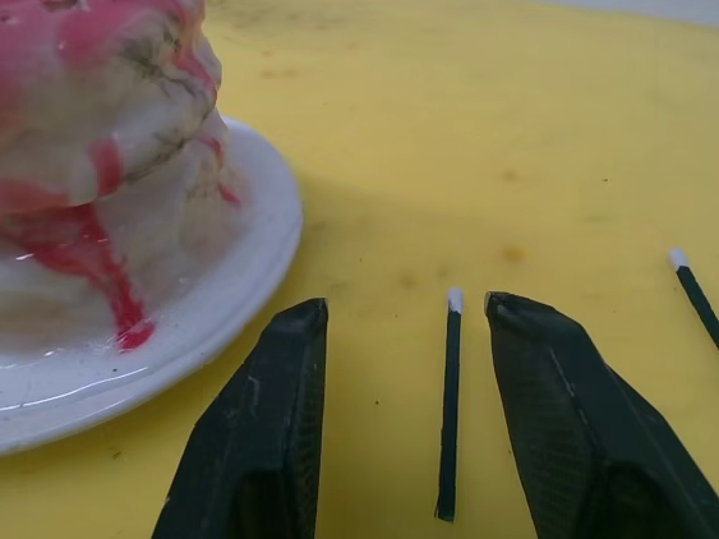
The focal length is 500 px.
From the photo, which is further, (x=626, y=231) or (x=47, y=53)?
(x=626, y=231)

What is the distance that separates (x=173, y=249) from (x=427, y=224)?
0.248 feet

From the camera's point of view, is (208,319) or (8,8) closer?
(8,8)

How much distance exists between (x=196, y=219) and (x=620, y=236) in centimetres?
12.1

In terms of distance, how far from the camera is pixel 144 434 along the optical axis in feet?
0.331

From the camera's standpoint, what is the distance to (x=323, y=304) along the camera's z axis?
10.2cm

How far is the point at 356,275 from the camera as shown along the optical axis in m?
0.134

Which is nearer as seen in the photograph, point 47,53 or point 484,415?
point 47,53

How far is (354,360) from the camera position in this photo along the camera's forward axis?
0.115 m

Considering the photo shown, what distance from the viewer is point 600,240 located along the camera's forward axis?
0.147 meters

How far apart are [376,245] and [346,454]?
6.1 centimetres

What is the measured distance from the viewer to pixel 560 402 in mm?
68

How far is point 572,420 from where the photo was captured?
0.064 metres

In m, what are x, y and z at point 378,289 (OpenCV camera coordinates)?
(0.005, 0.005, 0.131)

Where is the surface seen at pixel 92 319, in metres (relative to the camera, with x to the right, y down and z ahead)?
(-0.052, 0.010, 0.097)

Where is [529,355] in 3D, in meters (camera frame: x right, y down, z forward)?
(0.027, 0.014, 0.080)

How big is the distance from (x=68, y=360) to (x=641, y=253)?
0.484 ft

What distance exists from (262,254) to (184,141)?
3.3 cm

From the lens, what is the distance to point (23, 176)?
3.00 inches

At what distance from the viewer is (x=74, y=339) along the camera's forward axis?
0.097 m

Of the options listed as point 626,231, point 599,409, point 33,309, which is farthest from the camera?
point 626,231

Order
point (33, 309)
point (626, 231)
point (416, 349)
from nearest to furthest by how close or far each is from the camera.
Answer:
point (33, 309), point (416, 349), point (626, 231)

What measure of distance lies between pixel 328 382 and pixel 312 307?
23 mm
